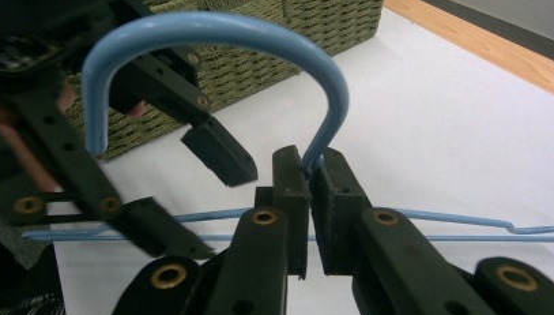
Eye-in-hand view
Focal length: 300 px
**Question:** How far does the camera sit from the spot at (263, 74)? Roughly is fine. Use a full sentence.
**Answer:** The z-distance from the camera to the spot at (263, 74) is 33cm.

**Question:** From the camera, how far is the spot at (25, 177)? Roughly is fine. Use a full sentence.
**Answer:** The depth of the spot at (25, 177) is 10cm.

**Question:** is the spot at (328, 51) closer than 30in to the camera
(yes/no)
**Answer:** yes

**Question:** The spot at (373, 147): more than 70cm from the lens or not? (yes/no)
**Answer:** no

